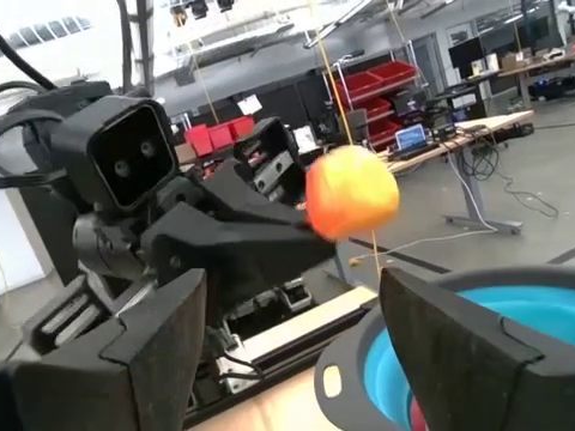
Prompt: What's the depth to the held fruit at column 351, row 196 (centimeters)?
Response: 12.2cm

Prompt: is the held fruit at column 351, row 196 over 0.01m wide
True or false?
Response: True

